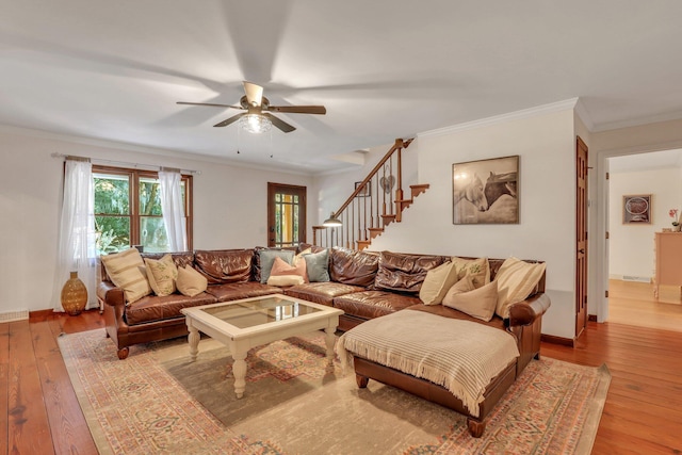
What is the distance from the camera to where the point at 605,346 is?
3.32 meters

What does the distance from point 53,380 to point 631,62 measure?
16.9 feet

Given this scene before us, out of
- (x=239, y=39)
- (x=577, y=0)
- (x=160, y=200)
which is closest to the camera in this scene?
(x=577, y=0)

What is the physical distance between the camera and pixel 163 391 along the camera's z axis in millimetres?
2393

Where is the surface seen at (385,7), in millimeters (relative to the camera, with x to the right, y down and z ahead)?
(259, -1285, 1915)

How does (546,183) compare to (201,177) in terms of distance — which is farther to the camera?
(201,177)

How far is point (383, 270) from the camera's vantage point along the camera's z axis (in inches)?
155

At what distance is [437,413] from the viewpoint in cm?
210

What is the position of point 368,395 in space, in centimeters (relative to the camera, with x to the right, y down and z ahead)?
(19, 119, 232)

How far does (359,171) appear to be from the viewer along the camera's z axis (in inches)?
276

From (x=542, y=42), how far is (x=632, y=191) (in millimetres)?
6815

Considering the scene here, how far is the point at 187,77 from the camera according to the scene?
2758mm

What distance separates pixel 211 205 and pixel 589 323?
612 cm

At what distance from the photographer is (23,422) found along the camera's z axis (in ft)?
6.66

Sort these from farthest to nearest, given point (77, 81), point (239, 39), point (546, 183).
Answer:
point (546, 183) → point (77, 81) → point (239, 39)

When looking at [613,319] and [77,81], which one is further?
[613,319]

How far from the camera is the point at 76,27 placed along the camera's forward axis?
2084mm

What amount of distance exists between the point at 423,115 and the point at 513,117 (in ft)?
3.25

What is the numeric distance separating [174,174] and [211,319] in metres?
3.66

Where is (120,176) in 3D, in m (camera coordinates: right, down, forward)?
(-3.47, -0.81, 5.16)

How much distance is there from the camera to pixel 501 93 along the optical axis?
10.3 ft

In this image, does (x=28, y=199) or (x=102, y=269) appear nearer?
(x=102, y=269)

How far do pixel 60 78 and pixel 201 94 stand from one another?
112 cm
